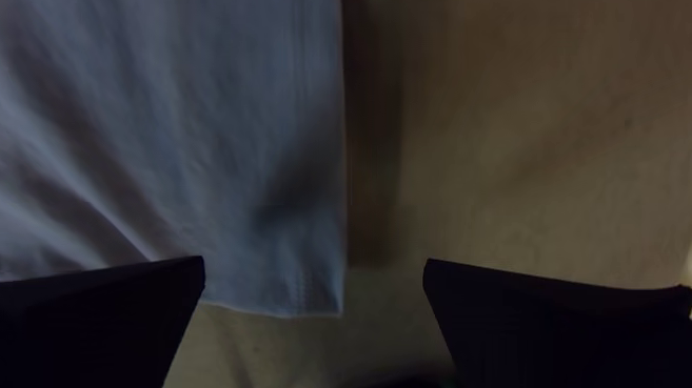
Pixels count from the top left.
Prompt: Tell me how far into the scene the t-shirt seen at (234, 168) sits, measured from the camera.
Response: Close to 11.7 centimetres.

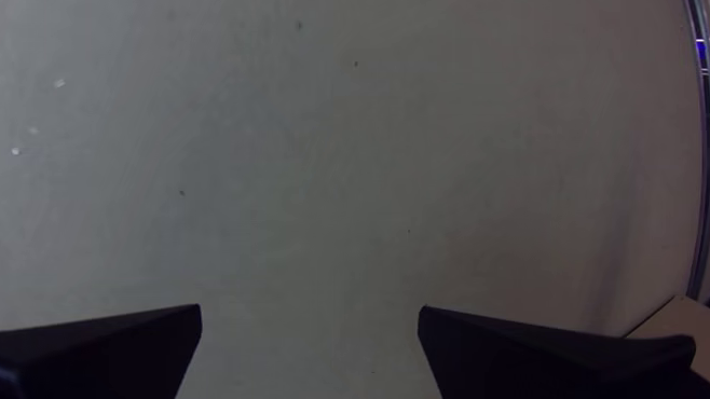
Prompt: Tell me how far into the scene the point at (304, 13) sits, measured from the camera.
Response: Close to 33.9 centimetres.

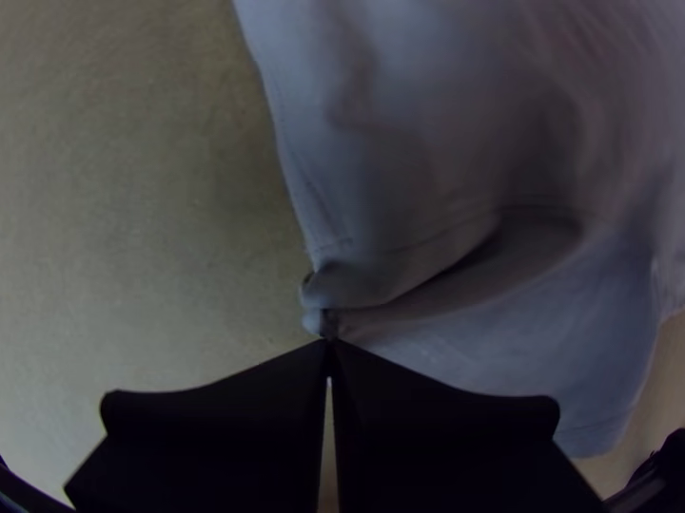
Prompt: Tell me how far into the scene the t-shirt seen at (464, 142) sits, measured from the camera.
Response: Close to 10.9 centimetres.

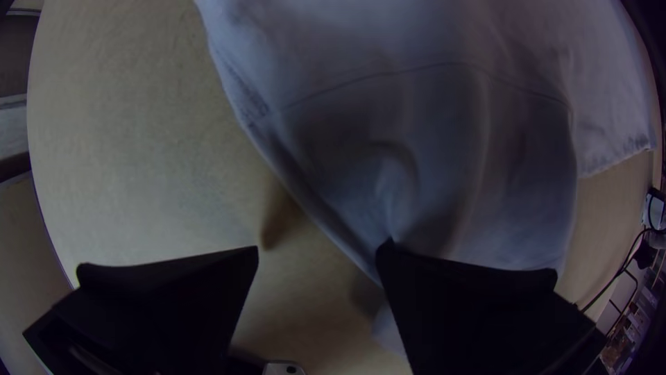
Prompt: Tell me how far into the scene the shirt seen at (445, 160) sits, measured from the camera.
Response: Close to 10.1 centimetres.

